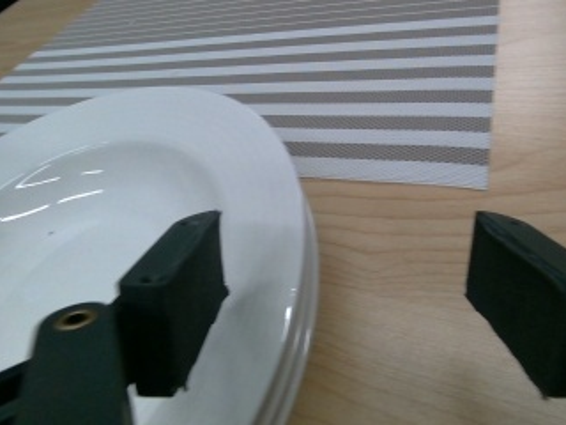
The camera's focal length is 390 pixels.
Taking 100 millimetres as the threshold, is the spot at (154, 309) beyond it from the camera? (yes/no)
No.
what's the real distance the spot at (379, 151) to the spot at (160, 48)
(Unit: mm)
249 millimetres.
How far away from the viewer does the spot at (52, 119) sit, in mm?
206 millimetres.
Need depth of the spot at (512, 312) from the camera. (Unit: mm)
77 millimetres.
Where along the depth axis is the spot at (39, 96), counting from the camera, in mm?
358 millimetres.
How far back from the lens is the spot at (22, 38), in mm?
477 millimetres.
From where this photo was taken, how far away is the spot at (379, 151), in mm?
196 millimetres.
